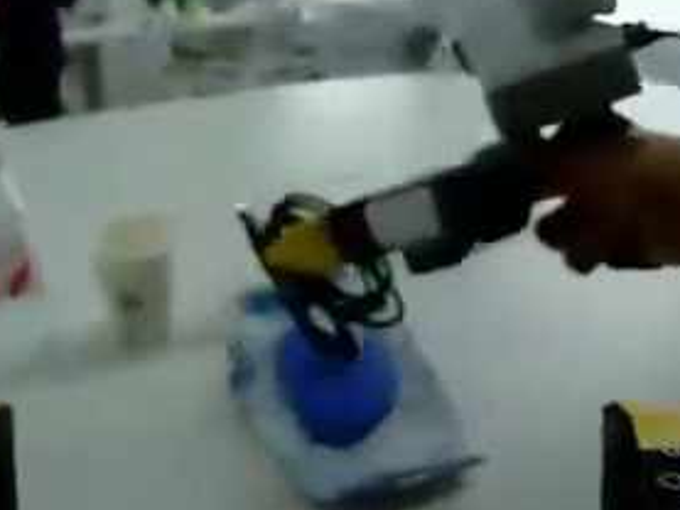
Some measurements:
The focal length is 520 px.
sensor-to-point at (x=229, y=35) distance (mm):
3098
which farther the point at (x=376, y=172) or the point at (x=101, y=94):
point at (x=101, y=94)
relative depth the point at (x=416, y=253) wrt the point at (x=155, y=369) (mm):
-148
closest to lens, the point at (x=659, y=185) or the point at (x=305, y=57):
point at (x=659, y=185)
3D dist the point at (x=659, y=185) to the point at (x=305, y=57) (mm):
3033
